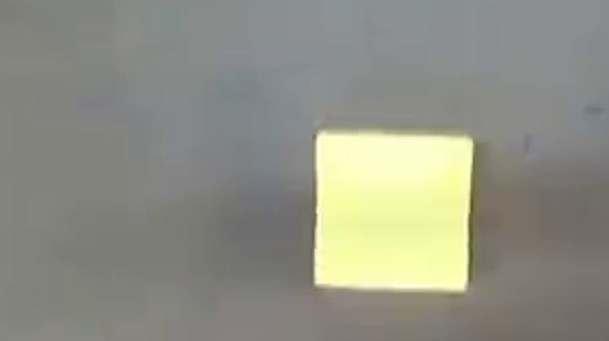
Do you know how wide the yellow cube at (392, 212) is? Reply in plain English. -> Looks like 6.1 cm.
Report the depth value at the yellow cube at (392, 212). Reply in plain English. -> Looks like 33.7 cm.
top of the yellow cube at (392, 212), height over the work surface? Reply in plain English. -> Its top is 6.2 cm up.
